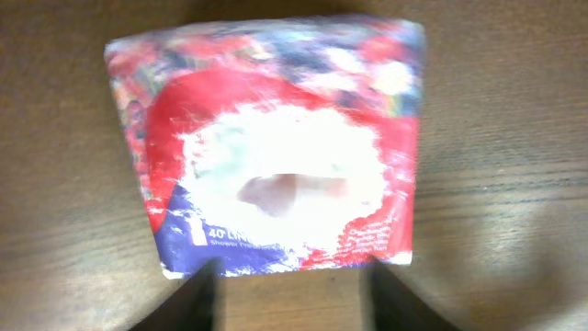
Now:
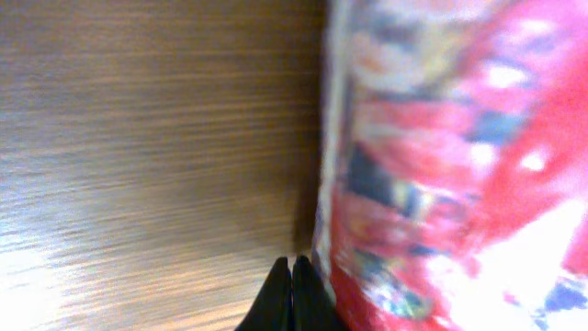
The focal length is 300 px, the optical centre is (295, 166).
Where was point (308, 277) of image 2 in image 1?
on the gripper
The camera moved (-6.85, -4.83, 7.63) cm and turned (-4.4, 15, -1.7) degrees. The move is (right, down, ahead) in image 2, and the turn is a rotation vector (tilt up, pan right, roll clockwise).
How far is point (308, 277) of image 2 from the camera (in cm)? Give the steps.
Match in image 1: it moves with the camera, so can't triangulate
Depth ≈ 8.1 cm
